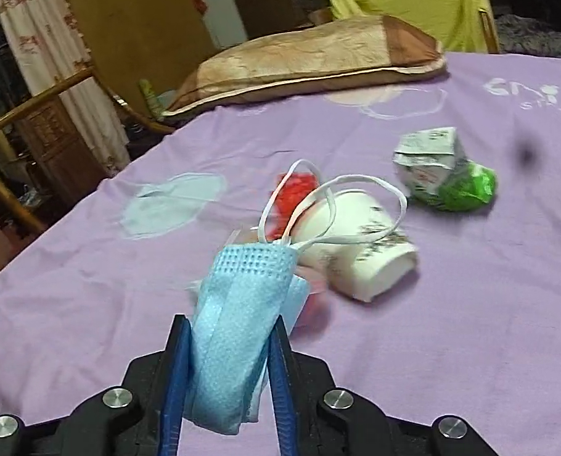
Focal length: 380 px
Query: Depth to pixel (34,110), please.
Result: Estimated at 95.8 centimeters.
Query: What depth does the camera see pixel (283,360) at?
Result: The depth is 9.4 centimeters.
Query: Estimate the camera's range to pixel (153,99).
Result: Pixel (153,99) sits about 212.3 centimeters away.
